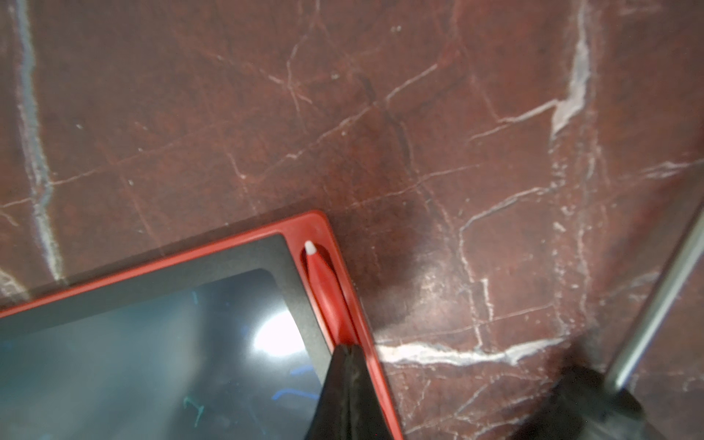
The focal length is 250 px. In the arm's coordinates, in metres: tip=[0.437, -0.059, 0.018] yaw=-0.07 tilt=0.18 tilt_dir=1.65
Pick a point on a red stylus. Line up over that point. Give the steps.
Red stylus: pixel (324, 282)
Spot straight below the gripper: (347, 344)
Gap right in the picture ≈ -0.008 m
Gap up in the picture ≈ 0.031 m
Picture right, in the arm's axes = (cos(yaw), sin(yaw)) = (cos(-0.07), sin(-0.07)) = (0.998, -0.070)
Picture up, in the arm's axes = (-sin(yaw), cos(yaw)) = (0.070, 0.998)
Move = gap right × picture right + gap up × picture up = -0.008 × (0.998, -0.070) + 0.031 × (0.070, 0.998) = (-0.006, 0.031) m
Target = tip + move = (0.437, -0.059) + (-0.006, 0.031) = (0.431, -0.028) m
Distance to move = √((-0.006)² + 0.031²) = 0.032 m
Lined up before the move (within 0.02 m)? 0.032 ≥ 0.02, so no
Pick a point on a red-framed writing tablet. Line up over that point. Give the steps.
Red-framed writing tablet: pixel (152, 342)
Spot straight below the gripper: (347, 344)
Gap right in the picture ≈ -0.080 m
Gap up in the picture ≈ -0.001 m
Picture right, in the arm's axes = (cos(yaw), sin(yaw)) = (cos(-0.07), sin(-0.07)) = (0.998, -0.070)
Picture up, in the arm's axes = (-sin(yaw), cos(yaw)) = (0.070, 0.998)
Move = gap right × picture right + gap up × picture up = -0.080 × (0.998, -0.070) + (-0.001) × (0.070, 0.998) = (-0.080, 0.005) m
Target = tip + move = (0.437, -0.059) + (-0.080, 0.005) = (0.357, -0.054) m
Distance to move = √((-0.080)² + 0.005²) = 0.080 m
Lined up before the move (within 0.02 m)? 0.080 ≥ 0.02, so no
